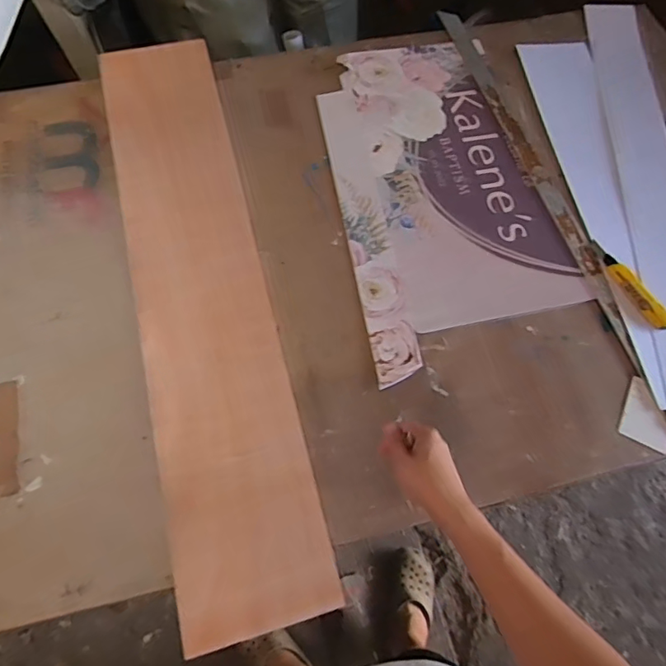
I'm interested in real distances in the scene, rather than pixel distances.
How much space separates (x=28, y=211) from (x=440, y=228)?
27.46 inches

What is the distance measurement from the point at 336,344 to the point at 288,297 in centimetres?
11.1

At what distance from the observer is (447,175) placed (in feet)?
2.936

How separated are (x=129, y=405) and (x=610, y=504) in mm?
1322

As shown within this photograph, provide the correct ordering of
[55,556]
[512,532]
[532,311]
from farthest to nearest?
[512,532], [532,311], [55,556]

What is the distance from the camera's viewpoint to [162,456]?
710 mm

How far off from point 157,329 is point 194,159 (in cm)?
33.0

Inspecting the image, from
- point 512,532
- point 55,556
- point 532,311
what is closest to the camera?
point 55,556

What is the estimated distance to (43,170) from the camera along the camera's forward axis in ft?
2.961

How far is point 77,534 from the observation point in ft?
2.273

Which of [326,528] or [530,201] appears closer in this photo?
[326,528]

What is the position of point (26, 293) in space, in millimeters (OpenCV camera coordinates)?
(-479, -62, 812)

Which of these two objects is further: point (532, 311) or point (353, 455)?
point (532, 311)

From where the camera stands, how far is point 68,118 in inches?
37.40

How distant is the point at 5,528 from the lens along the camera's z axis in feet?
2.274

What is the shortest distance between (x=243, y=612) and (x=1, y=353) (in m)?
0.515

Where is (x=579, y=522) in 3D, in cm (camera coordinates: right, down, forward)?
(68.4, 52.2, 142.0)

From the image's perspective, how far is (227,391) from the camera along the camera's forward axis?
74.5cm

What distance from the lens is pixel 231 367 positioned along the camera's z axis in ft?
2.496

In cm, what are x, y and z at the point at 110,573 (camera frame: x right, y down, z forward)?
(-28.2, 30.5, 67.4)

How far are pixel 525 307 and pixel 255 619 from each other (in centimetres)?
58.3

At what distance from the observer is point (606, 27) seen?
105.0cm

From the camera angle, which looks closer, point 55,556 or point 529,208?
point 55,556
